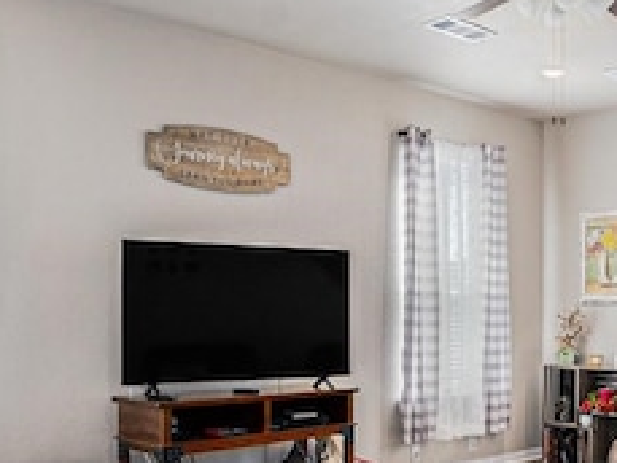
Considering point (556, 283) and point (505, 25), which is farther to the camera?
point (556, 283)

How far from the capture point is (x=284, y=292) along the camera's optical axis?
16.6 feet

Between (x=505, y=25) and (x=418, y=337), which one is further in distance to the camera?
(x=418, y=337)

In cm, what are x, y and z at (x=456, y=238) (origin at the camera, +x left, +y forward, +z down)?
(-105, 622, 5)

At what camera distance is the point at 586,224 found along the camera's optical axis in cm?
670

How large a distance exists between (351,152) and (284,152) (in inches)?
20.7

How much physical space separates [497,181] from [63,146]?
3119mm

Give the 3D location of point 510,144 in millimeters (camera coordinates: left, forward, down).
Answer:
(-1547, 6750, -664)

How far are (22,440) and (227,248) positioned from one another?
1.35m

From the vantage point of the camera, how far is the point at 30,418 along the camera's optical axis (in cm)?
437

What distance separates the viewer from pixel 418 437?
18.8 ft

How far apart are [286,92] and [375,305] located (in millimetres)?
1419

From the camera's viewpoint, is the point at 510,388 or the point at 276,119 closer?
the point at 276,119

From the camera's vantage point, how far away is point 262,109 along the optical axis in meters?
5.34

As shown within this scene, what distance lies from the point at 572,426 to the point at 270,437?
271cm

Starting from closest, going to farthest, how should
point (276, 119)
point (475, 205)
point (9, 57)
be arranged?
point (9, 57)
point (276, 119)
point (475, 205)

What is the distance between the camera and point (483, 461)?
631cm

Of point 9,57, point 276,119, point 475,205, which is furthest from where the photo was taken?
point 475,205

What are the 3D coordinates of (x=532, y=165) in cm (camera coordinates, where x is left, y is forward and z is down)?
(-176, 692, -52)

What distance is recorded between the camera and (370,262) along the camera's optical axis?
18.8 ft

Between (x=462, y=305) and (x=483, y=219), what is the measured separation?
25.8 inches

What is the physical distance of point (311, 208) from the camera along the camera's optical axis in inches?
216

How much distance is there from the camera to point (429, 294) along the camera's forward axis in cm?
590
